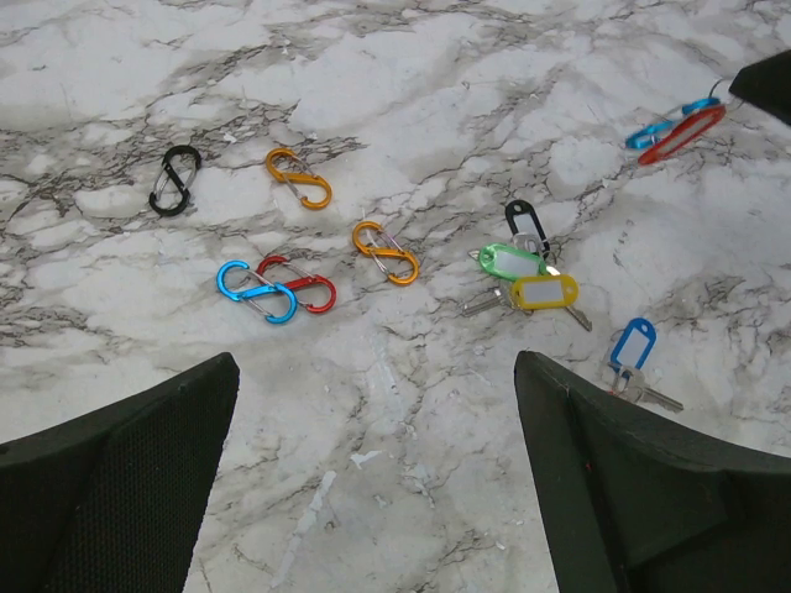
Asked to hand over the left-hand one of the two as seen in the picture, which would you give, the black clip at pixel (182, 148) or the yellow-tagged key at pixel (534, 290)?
The black clip.

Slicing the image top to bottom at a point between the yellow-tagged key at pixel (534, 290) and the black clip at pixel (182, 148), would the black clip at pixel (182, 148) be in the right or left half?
Left.

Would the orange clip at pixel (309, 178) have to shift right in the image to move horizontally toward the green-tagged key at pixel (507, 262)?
Yes.

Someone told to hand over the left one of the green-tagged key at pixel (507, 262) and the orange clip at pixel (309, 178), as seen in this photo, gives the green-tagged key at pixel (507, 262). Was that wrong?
Yes.

